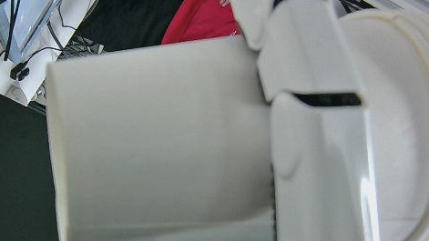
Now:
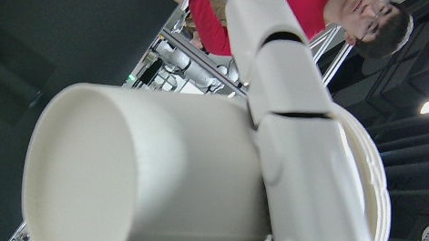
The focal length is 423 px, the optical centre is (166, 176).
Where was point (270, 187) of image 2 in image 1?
moved
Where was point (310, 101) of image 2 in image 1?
moved
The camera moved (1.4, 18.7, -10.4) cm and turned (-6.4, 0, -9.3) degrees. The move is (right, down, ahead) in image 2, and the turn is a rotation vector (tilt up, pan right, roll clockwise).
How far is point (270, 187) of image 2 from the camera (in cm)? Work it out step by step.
In image 1: it moved, so can't triangulate
Estimated depth: about 11.1 cm
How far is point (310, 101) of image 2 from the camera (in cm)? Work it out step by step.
In image 1: it moved, so can't triangulate
Estimated depth: about 11.6 cm
